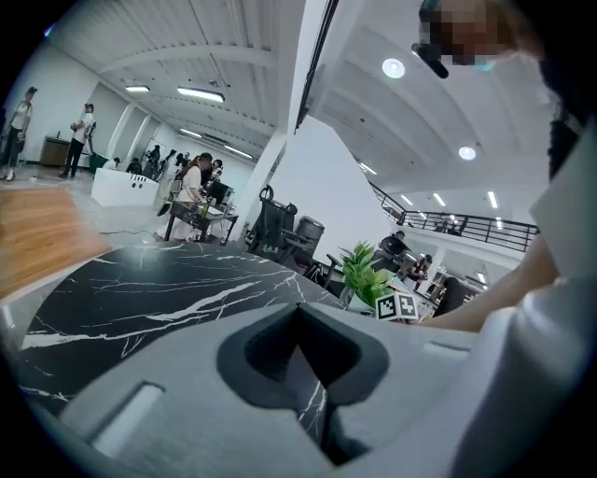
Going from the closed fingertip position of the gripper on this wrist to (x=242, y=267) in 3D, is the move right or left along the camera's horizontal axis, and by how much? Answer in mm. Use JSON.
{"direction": "left", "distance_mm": 195}

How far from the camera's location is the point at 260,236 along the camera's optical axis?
1.42 m

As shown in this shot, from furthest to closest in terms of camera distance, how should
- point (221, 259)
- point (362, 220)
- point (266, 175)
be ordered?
point (362, 220)
point (266, 175)
point (221, 259)

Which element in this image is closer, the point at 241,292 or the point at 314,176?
the point at 241,292

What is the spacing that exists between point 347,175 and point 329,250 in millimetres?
2253

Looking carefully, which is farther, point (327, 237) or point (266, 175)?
point (327, 237)

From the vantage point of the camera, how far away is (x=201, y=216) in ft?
4.18

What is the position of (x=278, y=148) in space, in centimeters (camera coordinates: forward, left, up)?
(253.2, 40.0, 176.1)

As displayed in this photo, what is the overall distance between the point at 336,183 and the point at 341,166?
0.54m

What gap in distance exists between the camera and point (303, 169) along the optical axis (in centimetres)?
350.2

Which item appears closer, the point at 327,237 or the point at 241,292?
the point at 241,292

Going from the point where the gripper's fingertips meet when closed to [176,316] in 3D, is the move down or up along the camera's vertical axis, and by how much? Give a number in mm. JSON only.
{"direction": "down", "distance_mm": 81}

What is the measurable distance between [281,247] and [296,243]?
65.8cm

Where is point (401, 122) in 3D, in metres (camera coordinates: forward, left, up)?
(3.575, -3.731, 4.150)

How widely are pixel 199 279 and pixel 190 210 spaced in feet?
4.47

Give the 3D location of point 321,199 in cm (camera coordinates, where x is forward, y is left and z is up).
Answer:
(371.2, -61.6, 102.4)

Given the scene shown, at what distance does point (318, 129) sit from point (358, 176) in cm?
180.3

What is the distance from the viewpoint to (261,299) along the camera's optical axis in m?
0.34

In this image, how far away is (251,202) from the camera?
8.535 feet

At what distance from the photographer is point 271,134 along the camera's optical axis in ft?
9.46

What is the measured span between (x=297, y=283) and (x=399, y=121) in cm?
644.9

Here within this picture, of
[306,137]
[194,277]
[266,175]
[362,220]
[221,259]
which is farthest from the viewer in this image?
[362,220]

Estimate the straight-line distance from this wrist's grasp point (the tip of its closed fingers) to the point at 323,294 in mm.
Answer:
479

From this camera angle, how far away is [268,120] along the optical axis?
260.1 centimetres

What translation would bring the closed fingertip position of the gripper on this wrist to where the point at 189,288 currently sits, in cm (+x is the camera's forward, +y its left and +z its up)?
(13.5, 23.7, -5.6)

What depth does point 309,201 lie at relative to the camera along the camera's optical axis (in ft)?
12.00

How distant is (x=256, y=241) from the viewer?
1.44 meters
